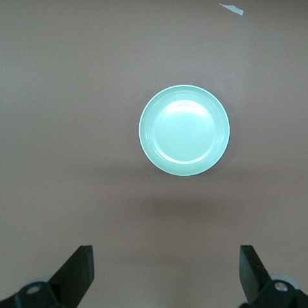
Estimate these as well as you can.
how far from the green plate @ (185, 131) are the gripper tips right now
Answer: ~415 mm
